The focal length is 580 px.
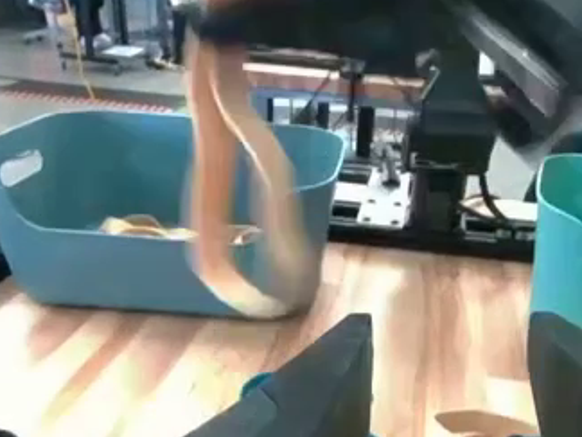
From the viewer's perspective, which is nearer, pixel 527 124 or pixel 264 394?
pixel 264 394

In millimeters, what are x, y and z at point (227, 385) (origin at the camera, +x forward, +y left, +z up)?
(407, 42, -114)

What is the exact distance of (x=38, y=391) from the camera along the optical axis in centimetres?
40.6

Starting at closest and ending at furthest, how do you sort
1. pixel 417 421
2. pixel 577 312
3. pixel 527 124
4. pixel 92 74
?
pixel 527 124 → pixel 417 421 → pixel 577 312 → pixel 92 74

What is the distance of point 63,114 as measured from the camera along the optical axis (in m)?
0.592

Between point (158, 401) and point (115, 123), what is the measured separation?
31.5 cm

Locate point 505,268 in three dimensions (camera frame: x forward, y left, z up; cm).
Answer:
(56.4, -21.8, -5.1)

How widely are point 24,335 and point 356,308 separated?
25.0 cm

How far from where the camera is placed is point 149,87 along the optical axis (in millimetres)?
5114

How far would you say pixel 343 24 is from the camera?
0.680 ft

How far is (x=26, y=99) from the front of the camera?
4.697 metres

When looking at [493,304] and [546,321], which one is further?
[493,304]

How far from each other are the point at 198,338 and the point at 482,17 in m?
0.341

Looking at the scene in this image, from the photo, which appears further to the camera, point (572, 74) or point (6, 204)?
point (6, 204)

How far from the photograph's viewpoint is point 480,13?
0.190 metres

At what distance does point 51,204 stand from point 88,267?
134mm

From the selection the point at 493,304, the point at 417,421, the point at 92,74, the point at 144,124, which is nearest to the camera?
the point at 417,421

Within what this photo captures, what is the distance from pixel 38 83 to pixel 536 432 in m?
5.324

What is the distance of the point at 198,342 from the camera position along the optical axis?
0.455 meters

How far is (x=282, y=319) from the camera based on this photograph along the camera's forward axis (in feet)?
1.585

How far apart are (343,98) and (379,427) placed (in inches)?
53.61

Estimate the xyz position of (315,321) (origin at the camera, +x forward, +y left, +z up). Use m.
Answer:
(0.480, -0.021, -0.084)

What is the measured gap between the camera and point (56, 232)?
1.496ft
